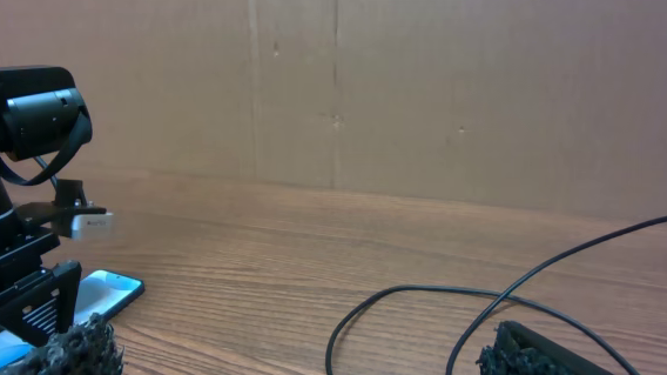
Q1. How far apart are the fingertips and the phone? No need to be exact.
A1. 38 centimeters in a straight line.

